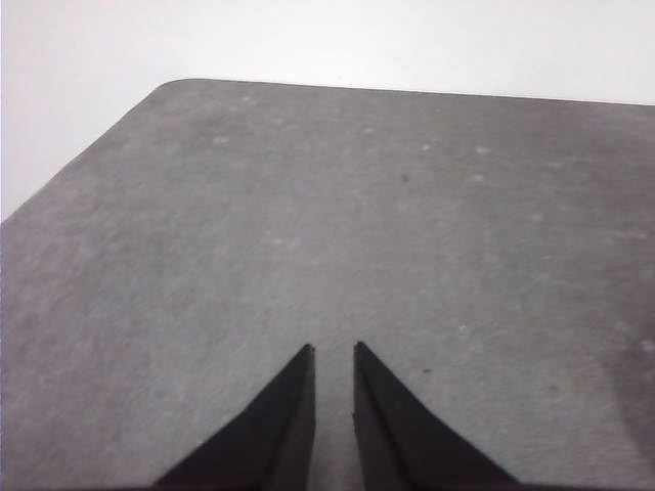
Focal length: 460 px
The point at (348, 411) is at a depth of 0.259 m.
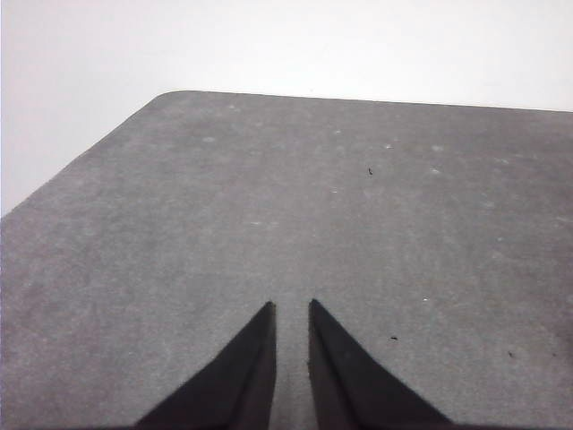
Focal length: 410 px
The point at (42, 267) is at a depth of 0.321 m.
